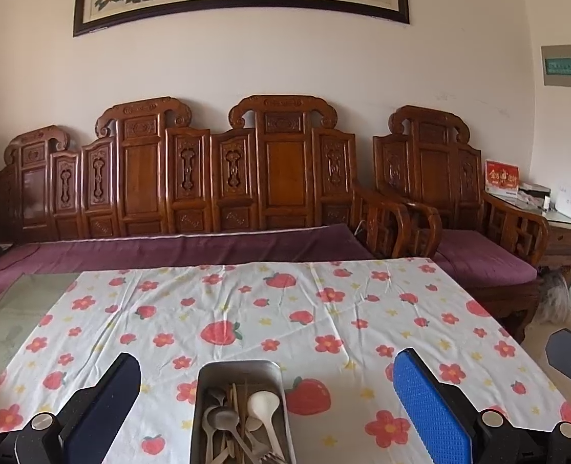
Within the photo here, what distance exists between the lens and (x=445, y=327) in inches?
23.69

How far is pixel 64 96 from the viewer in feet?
4.266

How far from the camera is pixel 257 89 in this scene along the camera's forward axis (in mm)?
1436

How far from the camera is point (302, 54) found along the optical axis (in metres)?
1.400

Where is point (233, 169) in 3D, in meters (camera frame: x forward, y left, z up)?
(1.464, 0.244, 0.298)

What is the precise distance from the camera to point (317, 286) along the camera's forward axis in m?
0.770

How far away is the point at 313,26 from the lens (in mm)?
1355

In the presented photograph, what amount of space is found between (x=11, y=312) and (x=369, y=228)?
1309 millimetres

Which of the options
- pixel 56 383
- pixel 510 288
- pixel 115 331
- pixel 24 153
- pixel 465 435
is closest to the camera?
pixel 465 435

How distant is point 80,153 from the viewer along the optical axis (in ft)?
4.496

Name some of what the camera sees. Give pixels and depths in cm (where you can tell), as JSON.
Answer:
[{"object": "rectangular metal tin", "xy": [199, 429]}, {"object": "flowered tablecloth", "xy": [319, 327], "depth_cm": 61.0}, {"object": "fork", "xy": [273, 463], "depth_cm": 32.0}, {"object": "carved wooden sofa", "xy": [185, 184], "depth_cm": 144.5}, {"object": "armchair", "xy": [472, 225], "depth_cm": 157.9}, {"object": "white spoon", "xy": [265, 406], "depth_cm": 39.0}]

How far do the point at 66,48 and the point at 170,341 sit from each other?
1.724m

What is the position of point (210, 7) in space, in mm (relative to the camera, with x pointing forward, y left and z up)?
(1258, 350, 1143)

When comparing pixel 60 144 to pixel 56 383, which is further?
pixel 60 144

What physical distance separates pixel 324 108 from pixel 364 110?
0.225 metres

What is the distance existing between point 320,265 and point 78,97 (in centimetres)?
152.6

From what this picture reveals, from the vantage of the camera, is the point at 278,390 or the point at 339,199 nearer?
the point at 278,390

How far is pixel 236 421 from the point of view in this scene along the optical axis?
1.236ft
